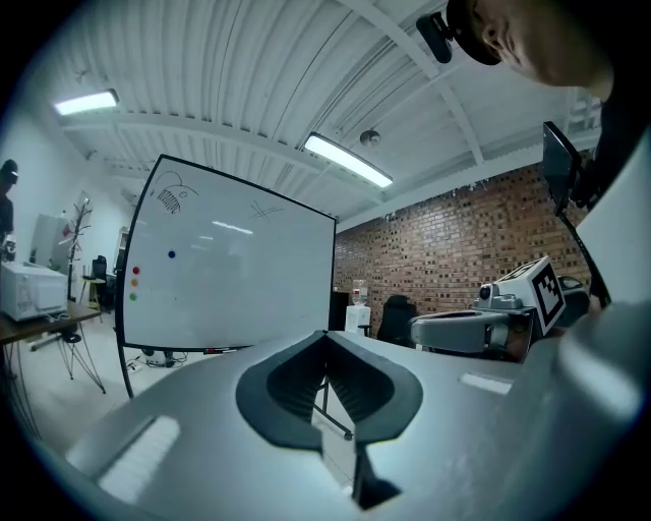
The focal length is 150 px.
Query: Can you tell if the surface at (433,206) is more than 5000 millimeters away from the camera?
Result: no
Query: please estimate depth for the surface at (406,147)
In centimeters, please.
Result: 160.6 centimeters
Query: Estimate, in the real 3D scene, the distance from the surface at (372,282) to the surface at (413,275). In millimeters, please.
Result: 761 millimeters
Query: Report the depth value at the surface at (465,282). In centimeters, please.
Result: 143.9 centimeters
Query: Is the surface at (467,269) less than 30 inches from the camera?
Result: no
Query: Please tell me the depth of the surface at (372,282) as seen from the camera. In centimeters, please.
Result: 263.2 centimeters
